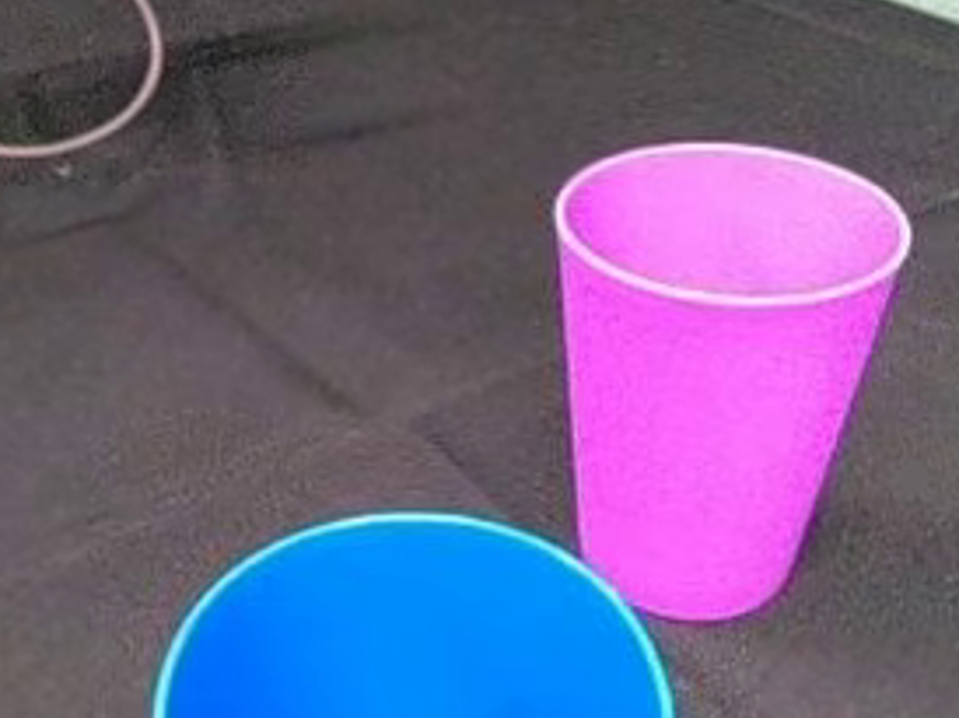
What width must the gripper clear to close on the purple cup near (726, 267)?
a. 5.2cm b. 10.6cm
a

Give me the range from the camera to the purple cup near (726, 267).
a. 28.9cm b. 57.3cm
a

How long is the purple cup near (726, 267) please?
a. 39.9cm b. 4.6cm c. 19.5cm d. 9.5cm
d

